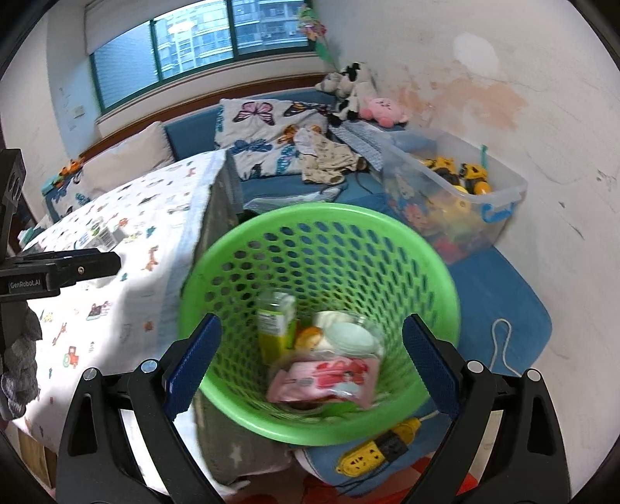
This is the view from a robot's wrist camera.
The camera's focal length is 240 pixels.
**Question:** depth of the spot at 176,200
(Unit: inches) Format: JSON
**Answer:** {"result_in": 15.3}

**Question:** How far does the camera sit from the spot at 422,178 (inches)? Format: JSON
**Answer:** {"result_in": 21.9}

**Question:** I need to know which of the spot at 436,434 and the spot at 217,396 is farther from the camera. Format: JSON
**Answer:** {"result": "spot at 436,434"}

